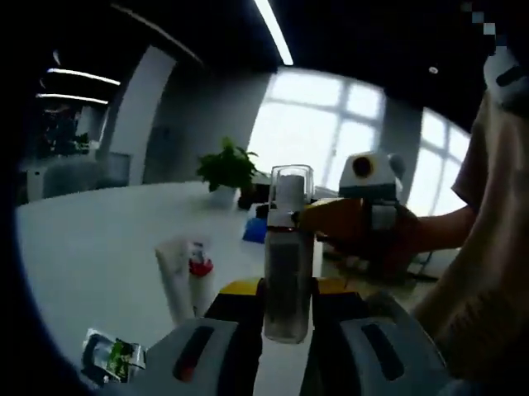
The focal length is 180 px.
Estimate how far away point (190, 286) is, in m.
0.21
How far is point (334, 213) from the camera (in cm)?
9.6
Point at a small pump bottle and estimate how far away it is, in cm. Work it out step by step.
Position in the image: (289, 247)
Opposite edges: (265, 253), (313, 254)
Apparent size = √((313 − 265)² + (254 − 253)²) = 48 px
True size ≈ 3.1 cm
Distance from the camera = focal length × true size ÷ apparent size = 180 × 3.1 ÷ 48 = 11.6 cm
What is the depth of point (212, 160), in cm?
90.9
